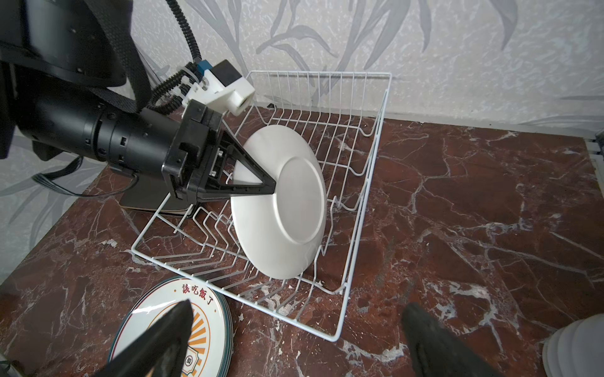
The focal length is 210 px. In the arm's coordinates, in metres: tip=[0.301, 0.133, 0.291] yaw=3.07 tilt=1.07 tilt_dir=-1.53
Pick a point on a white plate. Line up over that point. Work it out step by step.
White plate: pixel (280, 221)
Going straight down, the gripper lands at: (330, 333)
Error right in the picture ≈ -0.038 m
Error up in the picture ≈ 0.101 m
Picture right, in the arm's axes = (cos(yaw), sin(yaw)) = (cos(3.07), sin(3.07)) = (-0.997, 0.072)
Picture up, in the arm's axes = (-sin(yaw), cos(yaw)) = (-0.072, -0.997)
Move = error right × picture right + error up × picture up = -0.038 × (-0.997, 0.072) + 0.101 × (-0.072, -0.997) = (0.031, -0.103) m
Target = tip + move = (0.301, 0.133) + (0.031, -0.103) = (0.332, 0.030) m
Distance to move = √(0.031² + (-0.103)²) = 0.108 m
Lined up before moving (within 0.02 m)? 0.108 ≥ 0.02, so no
